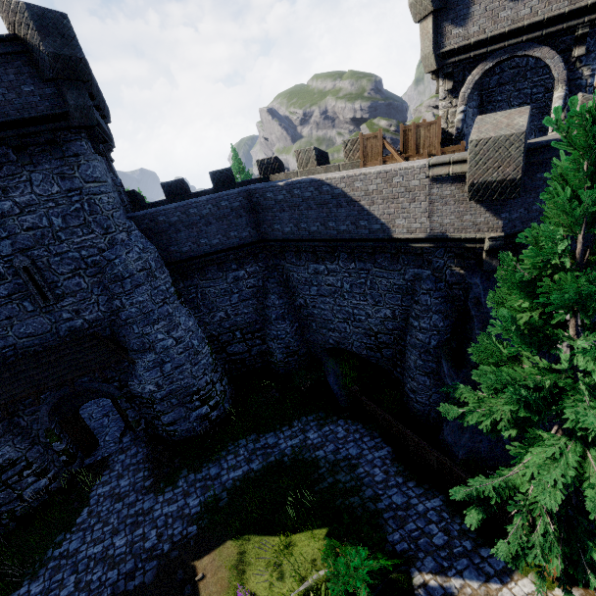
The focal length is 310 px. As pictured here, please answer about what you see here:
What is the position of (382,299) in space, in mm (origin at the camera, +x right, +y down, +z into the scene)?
(3924, 72, 14446)

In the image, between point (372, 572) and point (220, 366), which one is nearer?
point (372, 572)

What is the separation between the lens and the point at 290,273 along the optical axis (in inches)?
668

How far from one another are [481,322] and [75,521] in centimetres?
1811

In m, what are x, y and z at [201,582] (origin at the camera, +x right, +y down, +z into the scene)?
(-3.14, 9.28, 10.13)

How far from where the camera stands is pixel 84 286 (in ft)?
43.0

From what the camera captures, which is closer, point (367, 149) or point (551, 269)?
point (551, 269)

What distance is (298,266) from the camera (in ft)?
53.9

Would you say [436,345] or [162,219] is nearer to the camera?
[436,345]

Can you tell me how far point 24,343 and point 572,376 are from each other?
59.4ft

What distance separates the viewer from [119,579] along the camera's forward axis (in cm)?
1067

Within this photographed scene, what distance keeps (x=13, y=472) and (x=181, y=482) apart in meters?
7.13

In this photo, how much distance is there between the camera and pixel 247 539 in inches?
431

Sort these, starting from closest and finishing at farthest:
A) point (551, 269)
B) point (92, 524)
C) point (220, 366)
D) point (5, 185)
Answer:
point (551, 269), point (5, 185), point (92, 524), point (220, 366)

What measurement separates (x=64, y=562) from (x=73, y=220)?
1280 centimetres

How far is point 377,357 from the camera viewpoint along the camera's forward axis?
16296 mm

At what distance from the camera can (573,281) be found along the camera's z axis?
546 cm

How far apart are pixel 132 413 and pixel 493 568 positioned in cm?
1526

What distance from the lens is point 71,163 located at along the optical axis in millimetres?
11656

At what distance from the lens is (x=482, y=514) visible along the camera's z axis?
271 inches

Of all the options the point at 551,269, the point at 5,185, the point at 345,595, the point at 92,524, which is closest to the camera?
the point at 551,269

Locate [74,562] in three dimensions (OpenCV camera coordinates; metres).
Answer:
(-8.19, 9.71, 11.48)

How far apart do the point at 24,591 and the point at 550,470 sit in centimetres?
1690
